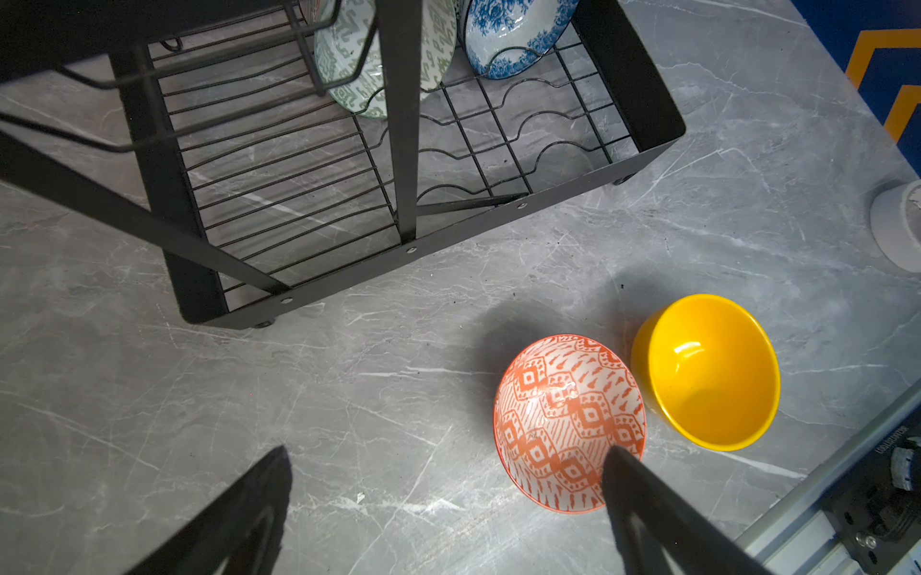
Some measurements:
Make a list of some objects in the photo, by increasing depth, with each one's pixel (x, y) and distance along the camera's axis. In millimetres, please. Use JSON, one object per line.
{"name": "green patterned plate", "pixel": [338, 47], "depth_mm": 276}
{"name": "orange patterned bowl", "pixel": [564, 400], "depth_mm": 282}
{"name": "yellow bowl", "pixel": [703, 362], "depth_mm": 291}
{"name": "black metal dish rack", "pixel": [273, 189], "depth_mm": 298}
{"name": "blue floral bowl", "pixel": [502, 39], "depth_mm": 328}

